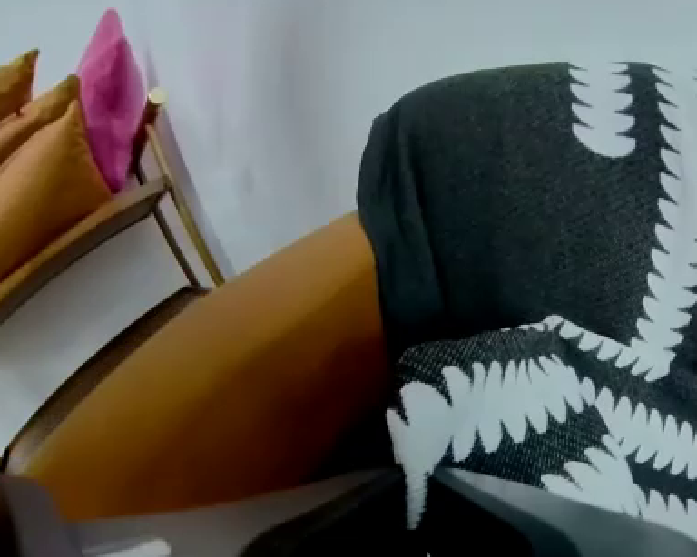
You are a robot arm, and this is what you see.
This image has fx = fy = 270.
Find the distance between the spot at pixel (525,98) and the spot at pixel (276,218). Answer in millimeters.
504
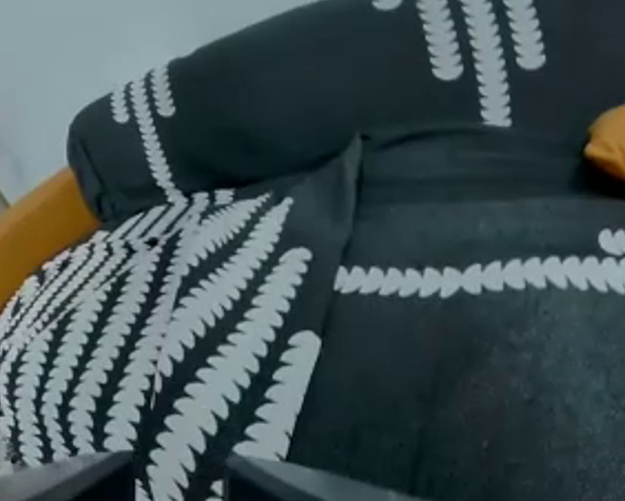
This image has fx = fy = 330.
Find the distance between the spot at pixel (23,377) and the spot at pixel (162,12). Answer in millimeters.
745
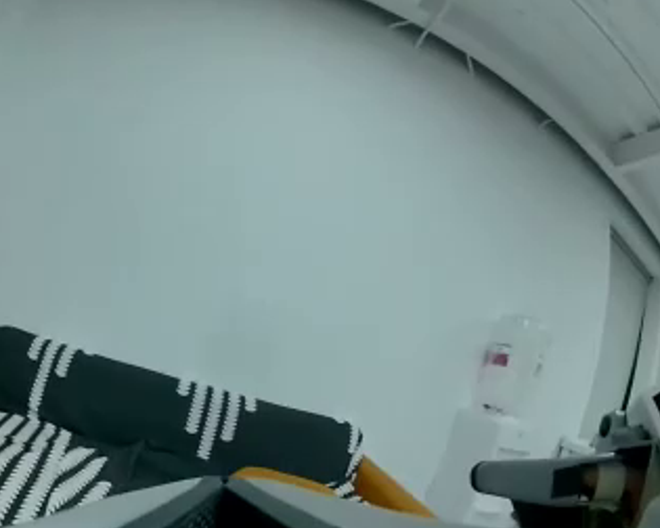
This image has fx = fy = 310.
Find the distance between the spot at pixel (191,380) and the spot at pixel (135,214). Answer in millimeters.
679
